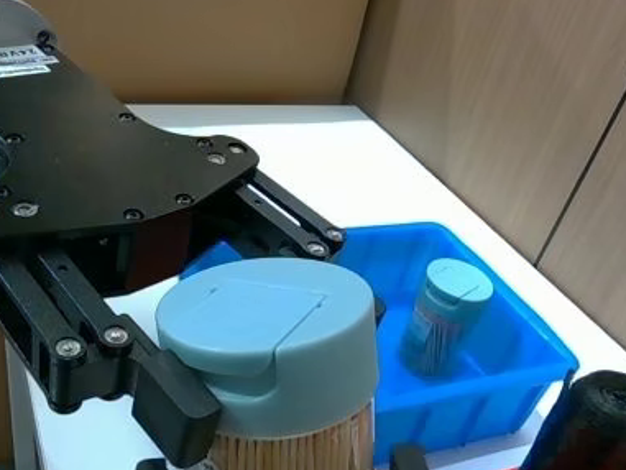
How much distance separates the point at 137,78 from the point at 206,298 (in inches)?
27.35

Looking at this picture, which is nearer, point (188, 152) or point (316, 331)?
point (316, 331)

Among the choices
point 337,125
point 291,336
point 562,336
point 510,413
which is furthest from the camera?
point 337,125

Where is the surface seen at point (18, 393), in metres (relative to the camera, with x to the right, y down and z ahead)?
(-0.437, 0.235, 0.917)

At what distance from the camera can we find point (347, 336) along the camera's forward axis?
0.130 m

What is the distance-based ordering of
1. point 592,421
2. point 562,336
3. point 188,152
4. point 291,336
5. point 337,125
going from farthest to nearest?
point 337,125 > point 562,336 > point 592,421 > point 188,152 > point 291,336

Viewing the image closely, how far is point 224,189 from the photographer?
0.179 meters

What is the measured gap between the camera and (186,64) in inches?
31.51

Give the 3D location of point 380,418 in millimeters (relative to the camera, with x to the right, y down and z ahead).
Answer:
(39, 106, 373)

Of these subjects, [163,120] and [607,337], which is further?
[163,120]

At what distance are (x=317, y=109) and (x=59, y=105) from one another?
72.8cm

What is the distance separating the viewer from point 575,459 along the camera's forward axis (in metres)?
0.276

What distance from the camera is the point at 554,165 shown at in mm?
653

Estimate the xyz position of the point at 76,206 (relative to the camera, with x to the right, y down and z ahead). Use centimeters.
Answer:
(-5.7, -0.7, 15.3)

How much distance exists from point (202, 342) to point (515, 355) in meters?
0.402

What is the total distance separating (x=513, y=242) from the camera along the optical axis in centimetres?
70.6

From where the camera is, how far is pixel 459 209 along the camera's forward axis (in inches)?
29.65

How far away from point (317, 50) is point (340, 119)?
9.6 cm

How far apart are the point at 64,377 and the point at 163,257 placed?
0.052 m

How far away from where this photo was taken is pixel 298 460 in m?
0.133

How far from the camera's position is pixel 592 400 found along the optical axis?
0.895 ft

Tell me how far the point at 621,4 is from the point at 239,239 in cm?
52.2
